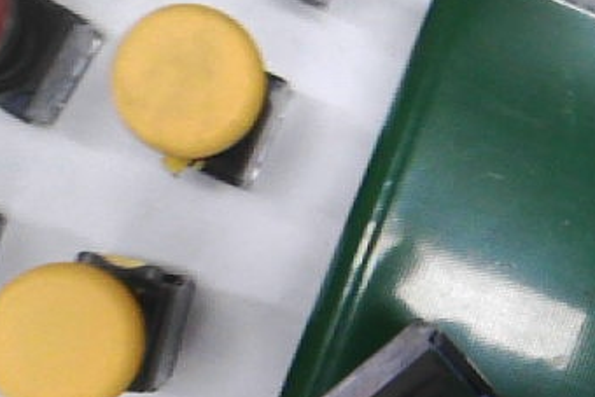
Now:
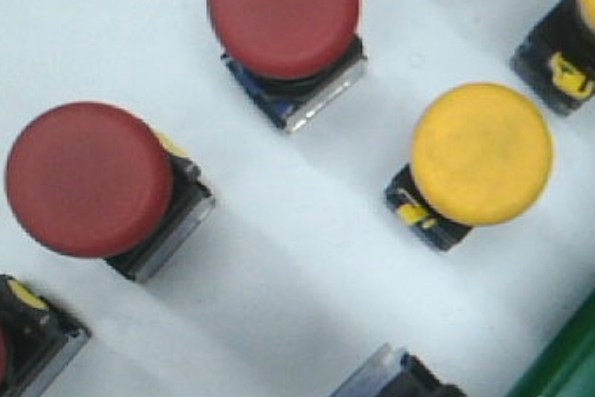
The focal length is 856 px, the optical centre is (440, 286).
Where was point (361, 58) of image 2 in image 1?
[75, 23]
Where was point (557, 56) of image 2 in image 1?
out of view
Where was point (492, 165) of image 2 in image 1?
[198, 88]
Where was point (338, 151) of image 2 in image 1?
[108, 124]
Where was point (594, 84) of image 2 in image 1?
out of view
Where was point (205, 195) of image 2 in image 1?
out of view
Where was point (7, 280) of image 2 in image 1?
out of view
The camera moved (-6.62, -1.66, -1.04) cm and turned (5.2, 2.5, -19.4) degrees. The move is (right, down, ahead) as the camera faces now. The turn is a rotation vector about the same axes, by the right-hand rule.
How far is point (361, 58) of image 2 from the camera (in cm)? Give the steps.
Match in image 1: (75, 23)
Lens distortion: small
With the camera's turn undone = (75, 23) rotated by (-5.2, -2.5, 19.4) degrees = (137, -9)
Disparity in x = 137 − 361 = -224 px
Pixels from centre = 137 − 440 = -303 px
Depth = (focal length × move right − pixels from centre × move ahead) ÷ disparity = (856 × (-6.62) − (-303) × (-1.04)) ÷ (-224) = (-5666.72 − 315.12) ÷ (-224) = -5981.84 ÷ (-224) = 26.7 cm
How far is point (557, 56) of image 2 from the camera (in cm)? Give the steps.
Match in image 1: out of view, so can't triangulate
Estimated depth ≈ 26.8 cm
